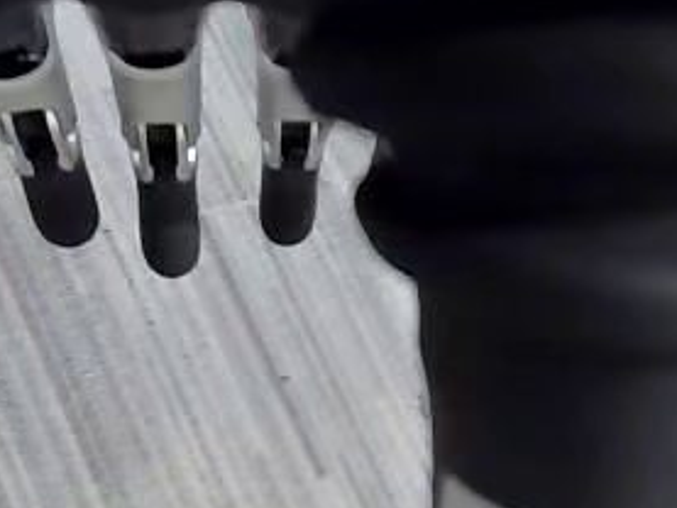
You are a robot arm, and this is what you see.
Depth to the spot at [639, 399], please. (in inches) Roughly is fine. Roughly 2 in
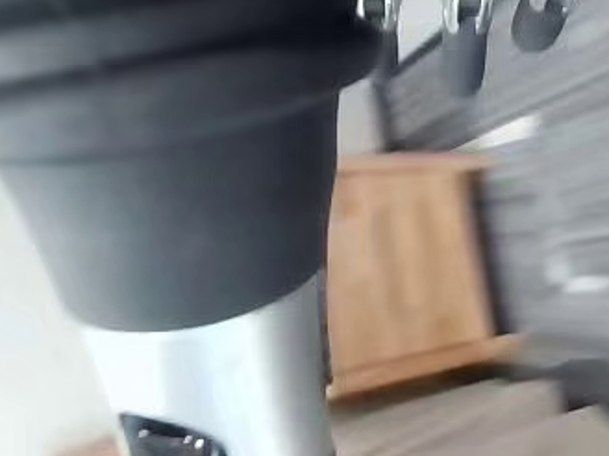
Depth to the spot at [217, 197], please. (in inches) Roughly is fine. Roughly 2 in
